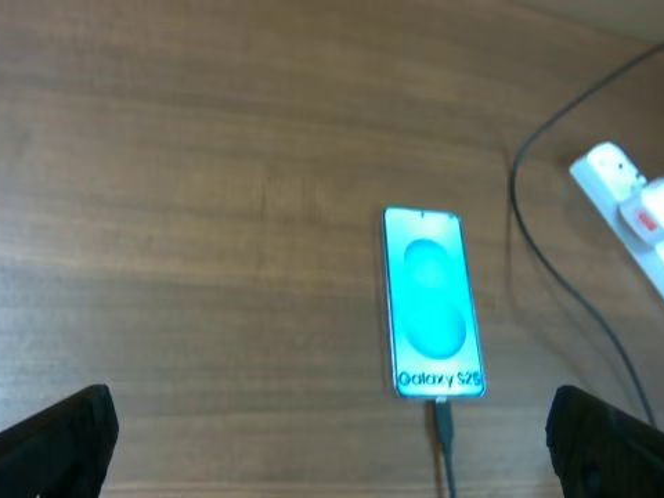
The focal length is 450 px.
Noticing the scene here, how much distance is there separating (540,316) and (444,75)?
255 millimetres

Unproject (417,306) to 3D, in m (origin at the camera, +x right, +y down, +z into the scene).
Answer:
(0.064, 0.043, 0.335)

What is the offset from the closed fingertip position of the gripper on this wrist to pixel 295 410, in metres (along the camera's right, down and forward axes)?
(-0.024, 0.070, 0.192)

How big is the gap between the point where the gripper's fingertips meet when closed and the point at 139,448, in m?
0.210

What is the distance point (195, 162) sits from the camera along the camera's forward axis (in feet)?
1.105

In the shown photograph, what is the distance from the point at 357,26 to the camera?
44.7cm

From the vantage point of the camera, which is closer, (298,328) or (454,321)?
(298,328)

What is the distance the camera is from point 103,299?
0.281m

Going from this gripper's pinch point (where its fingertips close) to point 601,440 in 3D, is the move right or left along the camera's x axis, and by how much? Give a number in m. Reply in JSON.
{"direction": "right", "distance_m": 0.047}

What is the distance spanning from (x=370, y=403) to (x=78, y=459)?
242 millimetres

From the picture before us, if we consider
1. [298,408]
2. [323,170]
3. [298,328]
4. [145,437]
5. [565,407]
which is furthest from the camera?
[323,170]

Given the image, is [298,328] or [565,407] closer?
[565,407]

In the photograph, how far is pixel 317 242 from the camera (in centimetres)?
34.0

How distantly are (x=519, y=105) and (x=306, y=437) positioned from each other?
39.4 centimetres

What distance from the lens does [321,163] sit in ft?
1.211

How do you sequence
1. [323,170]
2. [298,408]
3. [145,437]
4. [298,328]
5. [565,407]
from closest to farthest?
[565,407] < [145,437] < [298,408] < [298,328] < [323,170]

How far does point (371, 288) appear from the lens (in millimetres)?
338

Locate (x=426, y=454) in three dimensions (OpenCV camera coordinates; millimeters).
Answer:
(64, 139, 301)

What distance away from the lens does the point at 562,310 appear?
38.2cm

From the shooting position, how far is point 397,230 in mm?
356

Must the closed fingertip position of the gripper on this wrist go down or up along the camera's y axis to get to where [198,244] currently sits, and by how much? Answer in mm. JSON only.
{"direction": "up", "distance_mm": 37}

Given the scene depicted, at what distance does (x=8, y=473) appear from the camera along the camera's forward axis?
0.214 ft

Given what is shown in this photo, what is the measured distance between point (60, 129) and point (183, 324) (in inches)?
6.58

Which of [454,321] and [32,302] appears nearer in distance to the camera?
[32,302]

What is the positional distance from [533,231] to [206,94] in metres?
0.309

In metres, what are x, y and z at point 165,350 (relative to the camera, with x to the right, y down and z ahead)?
(-0.104, 0.063, 0.280)

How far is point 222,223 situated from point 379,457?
0.193 m
